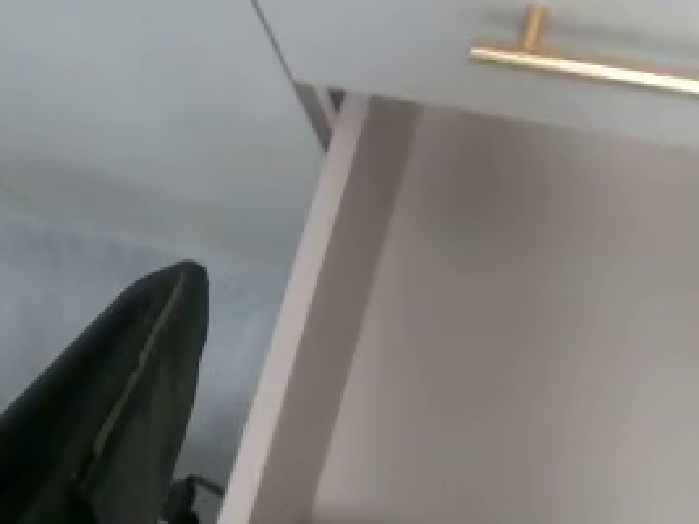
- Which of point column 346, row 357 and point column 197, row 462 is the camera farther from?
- point column 197, row 462
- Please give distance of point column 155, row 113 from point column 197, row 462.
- About 21.6 inches, straight-line.
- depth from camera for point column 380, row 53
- Close to 19.3 inches.
